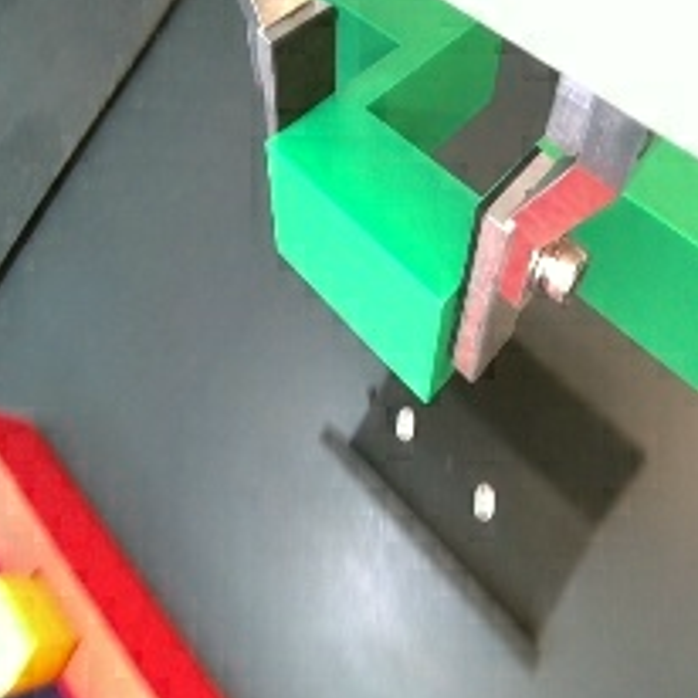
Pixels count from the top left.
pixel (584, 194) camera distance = 4 inches
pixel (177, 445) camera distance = 13 inches
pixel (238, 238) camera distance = 14 inches
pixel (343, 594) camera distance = 11 inches
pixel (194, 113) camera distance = 15 inches
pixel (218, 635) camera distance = 12 inches
